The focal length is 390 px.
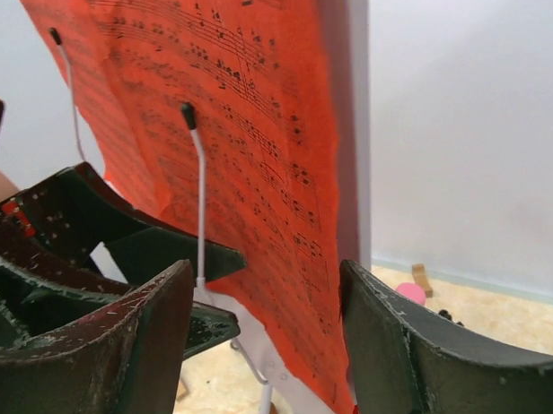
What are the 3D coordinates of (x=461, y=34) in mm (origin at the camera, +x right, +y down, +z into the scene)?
(270, -252, 566)

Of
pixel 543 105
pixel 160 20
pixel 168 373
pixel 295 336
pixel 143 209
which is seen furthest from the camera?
pixel 543 105

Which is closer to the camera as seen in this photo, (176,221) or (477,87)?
(176,221)

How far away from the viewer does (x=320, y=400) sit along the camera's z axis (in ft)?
0.802

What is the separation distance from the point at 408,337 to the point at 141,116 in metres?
0.217

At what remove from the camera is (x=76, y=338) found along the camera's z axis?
0.074 meters

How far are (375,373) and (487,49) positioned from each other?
607mm

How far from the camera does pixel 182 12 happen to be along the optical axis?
14.2 cm

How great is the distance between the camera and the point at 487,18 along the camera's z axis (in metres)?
0.539

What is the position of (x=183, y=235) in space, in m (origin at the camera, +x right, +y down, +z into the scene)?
(-0.058, 0.018, 0.240)

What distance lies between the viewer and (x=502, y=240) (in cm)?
74.4

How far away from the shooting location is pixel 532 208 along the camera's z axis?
67.6 cm

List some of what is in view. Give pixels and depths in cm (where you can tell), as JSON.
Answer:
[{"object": "pink microphone", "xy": [411, 292]}, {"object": "pages", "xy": [254, 157], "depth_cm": 15.4}]

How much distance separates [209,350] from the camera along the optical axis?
0.811 metres

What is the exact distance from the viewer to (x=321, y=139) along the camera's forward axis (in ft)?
0.355

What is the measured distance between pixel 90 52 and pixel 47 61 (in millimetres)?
665

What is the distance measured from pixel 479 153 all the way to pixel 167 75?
0.624 metres

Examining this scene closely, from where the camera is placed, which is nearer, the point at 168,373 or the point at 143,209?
the point at 168,373
